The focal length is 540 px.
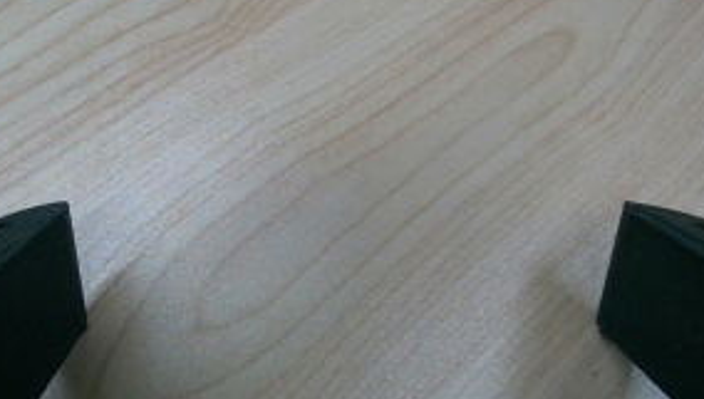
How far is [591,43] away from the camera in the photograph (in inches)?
6.51

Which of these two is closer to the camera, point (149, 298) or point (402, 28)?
point (149, 298)

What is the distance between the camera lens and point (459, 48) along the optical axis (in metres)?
0.158

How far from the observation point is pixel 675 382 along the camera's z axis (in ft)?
0.293

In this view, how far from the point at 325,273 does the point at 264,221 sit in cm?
2.0

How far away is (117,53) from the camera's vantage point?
5.62 inches

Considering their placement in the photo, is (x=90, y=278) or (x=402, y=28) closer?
(x=90, y=278)

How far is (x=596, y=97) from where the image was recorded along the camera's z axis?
0.159m

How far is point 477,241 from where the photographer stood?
13.9cm

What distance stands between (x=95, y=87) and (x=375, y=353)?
3.93 inches

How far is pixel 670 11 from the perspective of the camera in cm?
17.4

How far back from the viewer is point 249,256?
12.9 cm

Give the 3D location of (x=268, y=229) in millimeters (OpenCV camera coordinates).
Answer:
(-21, 7, 132)

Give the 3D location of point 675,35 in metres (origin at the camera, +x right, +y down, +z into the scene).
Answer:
(0.095, -0.048, 0.171)

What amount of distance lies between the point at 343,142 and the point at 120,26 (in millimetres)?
71

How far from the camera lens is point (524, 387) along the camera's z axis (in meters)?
0.128

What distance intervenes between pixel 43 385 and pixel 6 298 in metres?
0.018

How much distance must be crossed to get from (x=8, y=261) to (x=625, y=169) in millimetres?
147

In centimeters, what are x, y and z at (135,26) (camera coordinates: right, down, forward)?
(-6.1, -4.9, 14.6)
